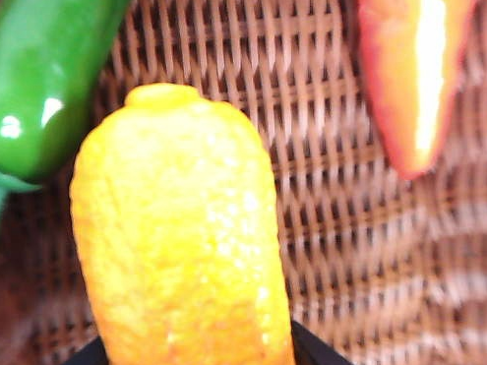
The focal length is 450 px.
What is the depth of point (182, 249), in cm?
8.6
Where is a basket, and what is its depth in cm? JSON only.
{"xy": [328, 237], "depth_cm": 14.7}
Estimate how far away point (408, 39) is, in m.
0.12
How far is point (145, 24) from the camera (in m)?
0.14
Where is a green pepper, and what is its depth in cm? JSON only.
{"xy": [33, 80], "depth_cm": 11.0}
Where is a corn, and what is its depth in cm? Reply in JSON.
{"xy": [180, 267], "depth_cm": 8.6}
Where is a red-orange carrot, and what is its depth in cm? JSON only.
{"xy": [412, 70], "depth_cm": 12.4}
